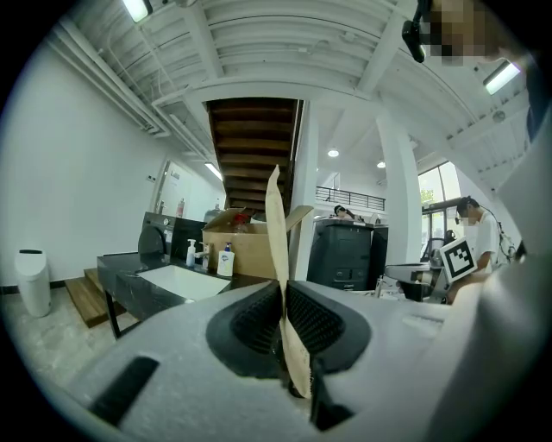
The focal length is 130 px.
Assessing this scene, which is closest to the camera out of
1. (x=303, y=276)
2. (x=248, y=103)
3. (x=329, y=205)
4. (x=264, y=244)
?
(x=264, y=244)

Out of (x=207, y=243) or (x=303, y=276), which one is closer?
(x=207, y=243)

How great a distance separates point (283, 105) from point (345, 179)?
5481 millimetres

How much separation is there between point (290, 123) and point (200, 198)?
10.186 ft

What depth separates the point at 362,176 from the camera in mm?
5676

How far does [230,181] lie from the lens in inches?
96.16

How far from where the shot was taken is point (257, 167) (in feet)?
7.201

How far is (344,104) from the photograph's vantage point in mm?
1103

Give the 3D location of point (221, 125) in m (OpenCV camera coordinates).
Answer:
(-0.875, -1.396, 1.610)

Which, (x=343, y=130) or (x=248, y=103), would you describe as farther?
(x=343, y=130)

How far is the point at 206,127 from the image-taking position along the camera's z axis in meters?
1.718

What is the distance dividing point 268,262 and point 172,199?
2.917m

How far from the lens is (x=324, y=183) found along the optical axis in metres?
6.259

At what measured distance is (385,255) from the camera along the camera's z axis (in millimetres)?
1109

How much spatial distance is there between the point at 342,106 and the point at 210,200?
403.9cm

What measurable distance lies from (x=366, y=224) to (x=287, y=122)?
1663mm

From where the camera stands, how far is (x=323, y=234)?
1164mm

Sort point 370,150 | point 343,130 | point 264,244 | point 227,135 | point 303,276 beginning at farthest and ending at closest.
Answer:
point 370,150, point 343,130, point 227,135, point 303,276, point 264,244

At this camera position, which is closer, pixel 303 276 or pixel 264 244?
pixel 264 244

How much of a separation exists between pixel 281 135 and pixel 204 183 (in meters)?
2.887

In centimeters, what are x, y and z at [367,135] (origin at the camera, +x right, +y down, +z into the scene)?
(267.2, -251.2, 310.8)

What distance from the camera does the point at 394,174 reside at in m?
0.968

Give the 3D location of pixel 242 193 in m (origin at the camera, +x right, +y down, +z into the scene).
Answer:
(-0.773, -0.523, 2.645)
